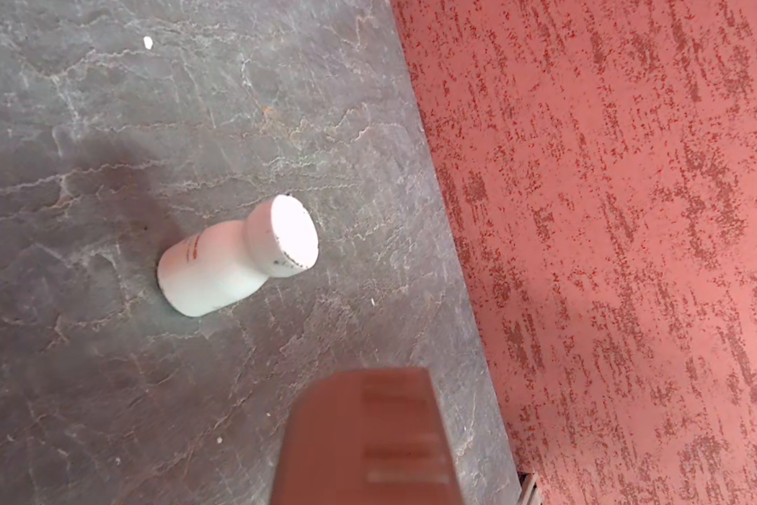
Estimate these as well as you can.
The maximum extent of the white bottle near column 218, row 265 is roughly 7.7cm.
